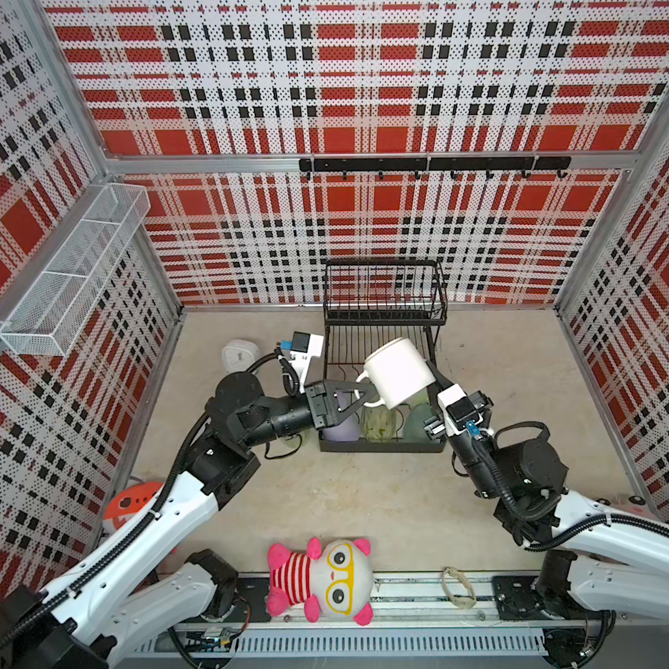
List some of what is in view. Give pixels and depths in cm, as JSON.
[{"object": "pink striped plush doll", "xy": [338, 581], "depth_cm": 70.2}, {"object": "beige rubber band ring", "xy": [462, 602], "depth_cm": 73.3}]
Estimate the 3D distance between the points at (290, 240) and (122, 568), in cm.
86.2
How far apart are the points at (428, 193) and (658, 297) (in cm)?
56.1
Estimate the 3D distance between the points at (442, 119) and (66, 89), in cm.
74.2
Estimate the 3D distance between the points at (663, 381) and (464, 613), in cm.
63.5
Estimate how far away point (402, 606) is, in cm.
75.0
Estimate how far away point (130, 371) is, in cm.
104.0
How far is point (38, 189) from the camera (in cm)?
73.9
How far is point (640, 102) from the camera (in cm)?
83.7
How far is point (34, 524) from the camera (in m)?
0.725
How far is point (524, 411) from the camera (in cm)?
101.0
